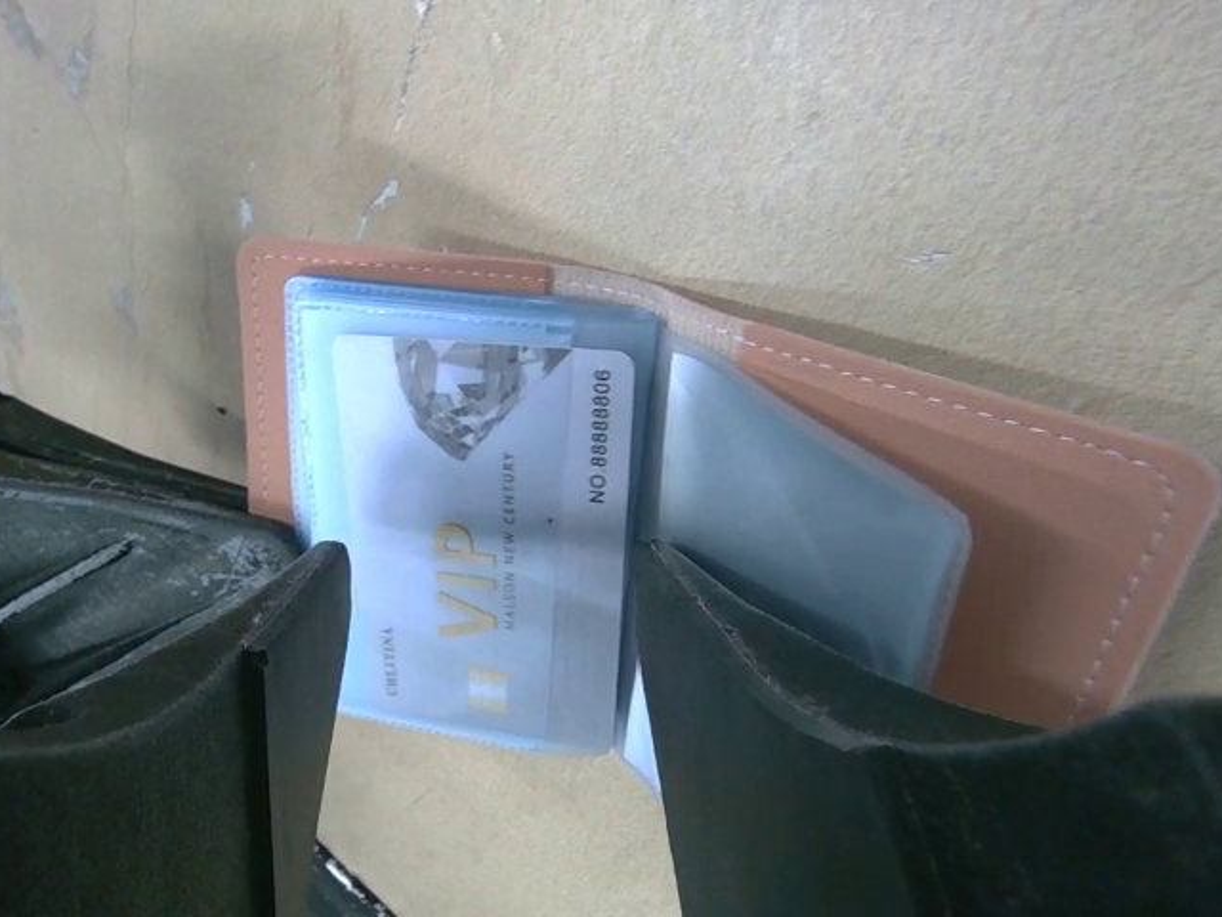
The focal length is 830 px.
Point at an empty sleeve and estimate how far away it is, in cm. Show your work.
Position in the image: (799, 507)
Endpoints: (661, 432), (948, 615)
Span in pixels = √((948 - 661)² + (615 - 432)²) = 340 px
Physical span ≈ 5.0 cm
Depth = focal length · physical span / span in pixels = 830 · 5.0 / 340 = 12.2 cm
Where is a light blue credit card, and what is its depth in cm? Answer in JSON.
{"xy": [485, 516], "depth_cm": 15.1}
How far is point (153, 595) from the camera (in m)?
0.17
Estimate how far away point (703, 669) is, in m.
0.10
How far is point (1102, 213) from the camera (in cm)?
9.8
